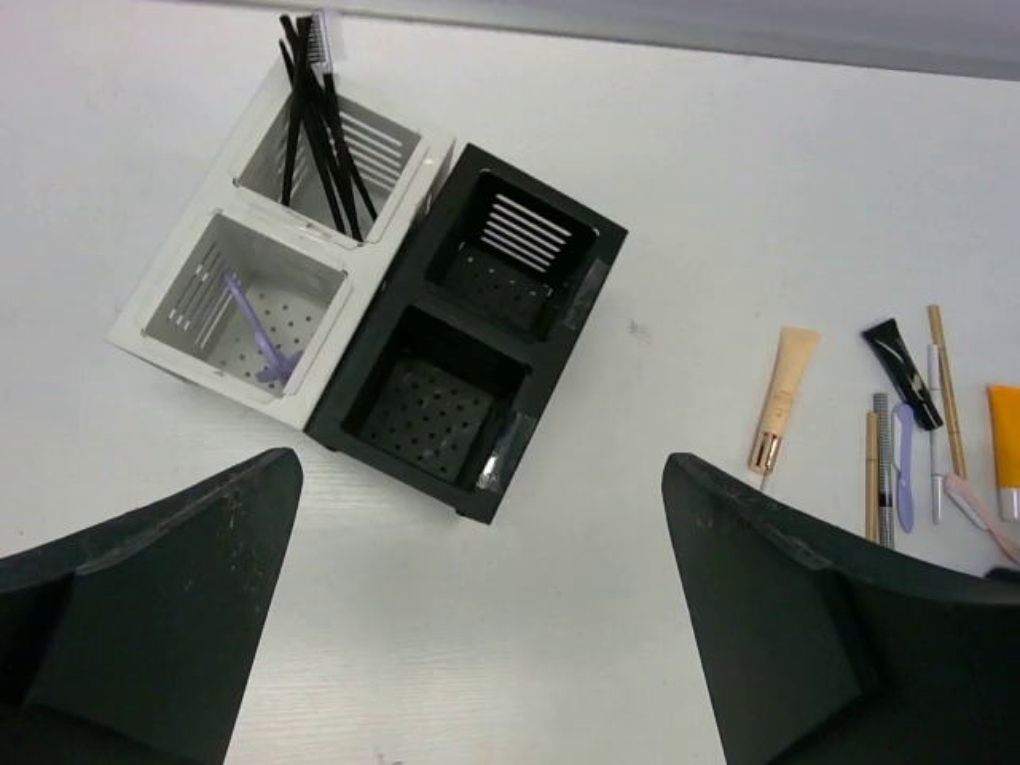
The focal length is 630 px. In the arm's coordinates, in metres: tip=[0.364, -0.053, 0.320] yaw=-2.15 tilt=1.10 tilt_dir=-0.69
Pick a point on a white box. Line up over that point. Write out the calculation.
White box: pixel (207, 375)
Going straight down, the gripper lands at: (424, 495)
Error right in the picture ≈ -0.109 m
Error up in the picture ≈ 0.057 m
Picture right, in the arm's axes = (cos(yaw), sin(yaw)) = (cos(-2.15), sin(-2.15)) = (-0.547, -0.837)
Picture up, in the arm's axes = (-sin(yaw), cos(yaw)) = (0.837, -0.547)
Move = error right × picture right + error up × picture up = -0.109 × (-0.547, -0.837) + 0.057 × (0.837, -0.547) = (0.107, 0.060) m
Goal = tip + move = (0.364, -0.053) + (0.107, 0.060) = (0.471, 0.007) m
Distance to move = √(0.107² + 0.060²) = 0.123 m
Lined up already (within 0.02 m)? 0.123 ≥ 0.02, so no
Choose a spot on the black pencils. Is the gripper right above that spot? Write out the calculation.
Black pencils: pixel (327, 144)
Going straight down, the gripper lands at: (424, 495)
Error right in the picture ≈ -0.061 m
Error up in the picture ≈ 0.199 m
Picture right, in the arm's axes = (cos(yaw), sin(yaw)) = (cos(-2.15), sin(-2.15)) = (-0.547, -0.837)
Picture up, in the arm's axes = (-sin(yaw), cos(yaw)) = (0.837, -0.547)
Move = error right × picture right + error up × picture up = -0.061 × (-0.547, -0.837) + 0.199 × (0.837, -0.547) = (0.200, -0.058) m
Goal = tip + move = (0.364, -0.053) + (0.200, -0.058) = (0.564, -0.111) m
Distance to move = √(0.200² + (-0.058)²) = 0.208 m
Lined up (within 0.02 m)? 0.208 ≥ 0.02, so no
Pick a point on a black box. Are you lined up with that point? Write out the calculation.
Black box: pixel (550, 359)
Going straight down, the gripper lands at: (424, 495)
Error right in the picture ≈ 0.066 m
Error up in the picture ≈ 0.073 m
Picture right, in the arm's axes = (cos(yaw), sin(yaw)) = (cos(-2.15), sin(-2.15)) = (-0.547, -0.837)
Picture up, in the arm's axes = (-sin(yaw), cos(yaw)) = (0.837, -0.547)
Move = error right × picture right + error up × picture up = 0.066 × (-0.547, -0.837) + 0.073 × (0.837, -0.547) = (0.025, -0.095) m
Goal = tip + move = (0.364, -0.053) + (0.025, -0.095) = (0.389, -0.148) m
Distance to move = √(0.025² + (-0.095)²) = 0.098 m
Lined up (within 0.02 m)? 0.098 ≥ 0.02, so no
